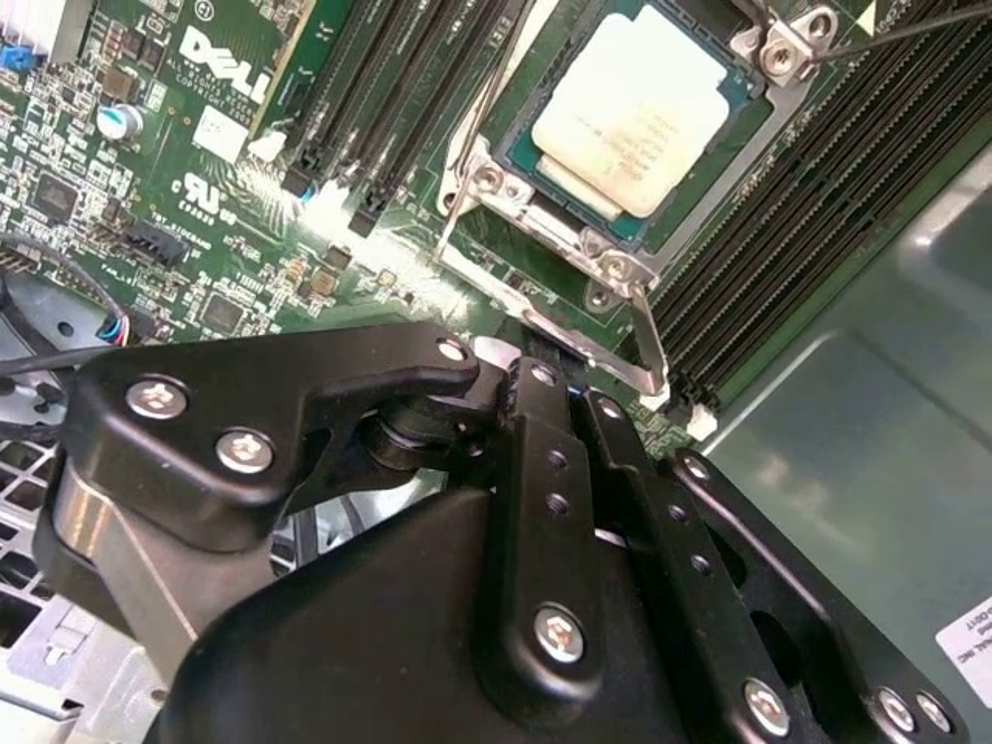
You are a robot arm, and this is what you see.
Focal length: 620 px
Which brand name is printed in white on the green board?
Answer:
The brand name printed on the board is DELL.
So how far away from us is the cpu at x=644, y=106 in this picture (mm)? Format: JSON
Answer:
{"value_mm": 166}
is the cpu at x=644, y=106 over 20 millimeters wide
Format: JSON
Answer:
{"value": true}
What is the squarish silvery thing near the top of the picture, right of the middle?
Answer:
It is a computer processor sitting in its socket.
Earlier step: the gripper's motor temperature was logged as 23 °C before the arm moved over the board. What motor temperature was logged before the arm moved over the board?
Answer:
The logged motor temperature was 23 °C.
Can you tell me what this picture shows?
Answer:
A black robotic gripper reaches over a green computer motherboard with a processor and rows of black memory slots on either side of it.
